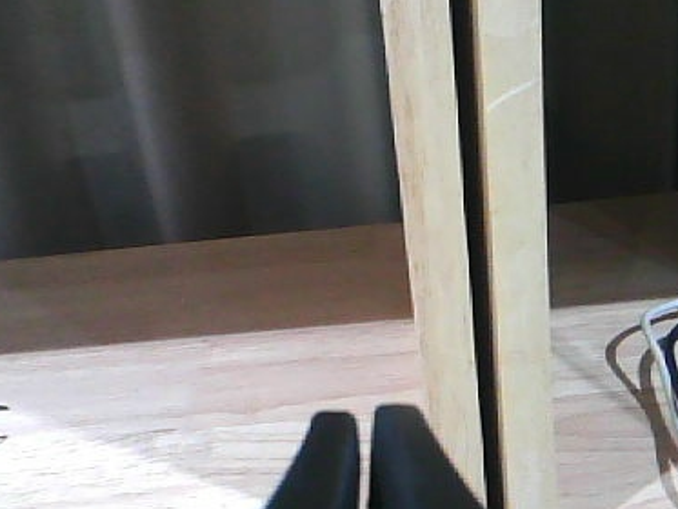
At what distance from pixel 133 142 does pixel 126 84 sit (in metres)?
0.045

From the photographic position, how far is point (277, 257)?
568 millimetres

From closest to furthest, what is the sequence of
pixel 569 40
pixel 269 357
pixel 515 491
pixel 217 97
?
1. pixel 515 491
2. pixel 269 357
3. pixel 569 40
4. pixel 217 97

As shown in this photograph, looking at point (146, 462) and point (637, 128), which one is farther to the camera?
point (637, 128)

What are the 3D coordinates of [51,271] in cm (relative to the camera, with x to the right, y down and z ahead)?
(-18.7, 1.1, 59.3)

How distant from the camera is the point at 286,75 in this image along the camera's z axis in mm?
647

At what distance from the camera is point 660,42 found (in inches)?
23.44

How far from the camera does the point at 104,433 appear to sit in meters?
0.420

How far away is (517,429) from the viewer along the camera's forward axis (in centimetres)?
29.8

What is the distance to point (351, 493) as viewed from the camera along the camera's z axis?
94 millimetres

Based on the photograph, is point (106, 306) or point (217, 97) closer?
point (106, 306)

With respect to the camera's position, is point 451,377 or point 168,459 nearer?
point 451,377

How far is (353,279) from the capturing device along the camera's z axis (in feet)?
1.730

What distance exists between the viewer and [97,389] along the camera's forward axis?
45.4 centimetres

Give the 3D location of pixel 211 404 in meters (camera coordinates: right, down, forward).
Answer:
(-0.060, 0.071, 0.429)

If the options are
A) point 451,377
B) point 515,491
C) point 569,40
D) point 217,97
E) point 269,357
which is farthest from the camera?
point 217,97

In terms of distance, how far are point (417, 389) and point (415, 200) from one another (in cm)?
17.6

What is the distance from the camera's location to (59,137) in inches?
26.09

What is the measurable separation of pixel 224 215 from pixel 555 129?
25.4 centimetres

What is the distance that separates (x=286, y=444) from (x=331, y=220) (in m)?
0.309

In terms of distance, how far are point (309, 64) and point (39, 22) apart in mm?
188

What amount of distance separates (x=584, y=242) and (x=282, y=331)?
0.621 ft

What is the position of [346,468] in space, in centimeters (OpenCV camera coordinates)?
(0.1, 2.3, 9.9)
